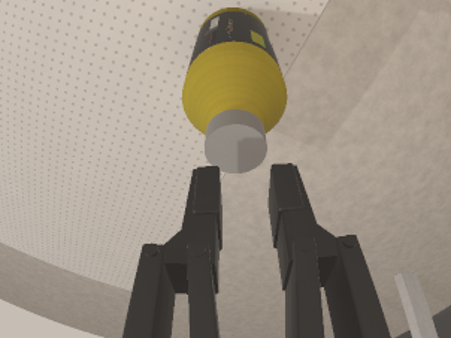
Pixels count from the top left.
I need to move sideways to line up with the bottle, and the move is 0.4 cm left.
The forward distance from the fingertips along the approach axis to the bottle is 4.8 cm.
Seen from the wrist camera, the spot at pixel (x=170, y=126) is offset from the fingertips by 6.5 cm left.
